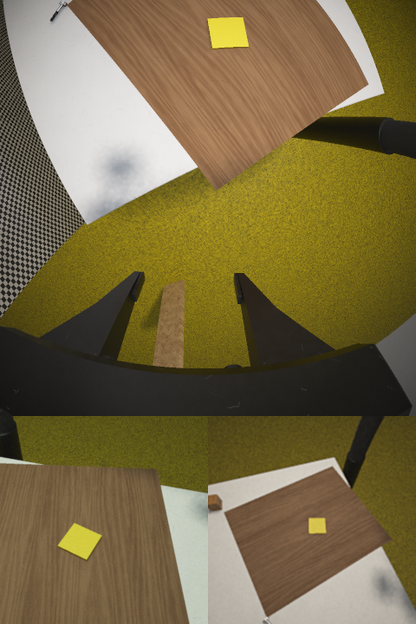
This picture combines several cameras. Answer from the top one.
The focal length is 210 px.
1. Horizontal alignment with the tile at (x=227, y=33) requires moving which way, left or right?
Measured against the claw, the tile at (x=227, y=33) lies right.
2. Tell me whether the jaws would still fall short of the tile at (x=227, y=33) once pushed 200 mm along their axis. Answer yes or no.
Yes.
